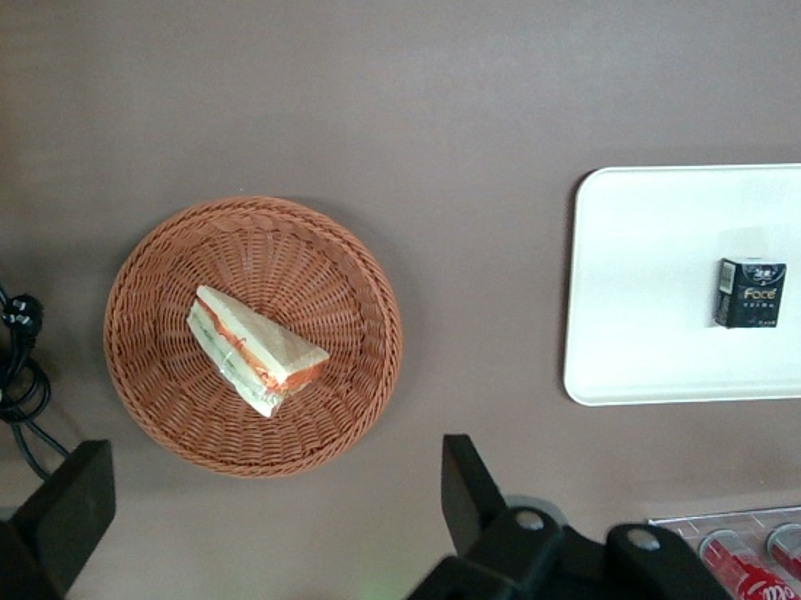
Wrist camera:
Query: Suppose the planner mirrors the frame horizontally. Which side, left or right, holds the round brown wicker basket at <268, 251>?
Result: right
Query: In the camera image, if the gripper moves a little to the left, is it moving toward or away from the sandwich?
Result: toward
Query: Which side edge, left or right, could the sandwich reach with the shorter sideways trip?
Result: left
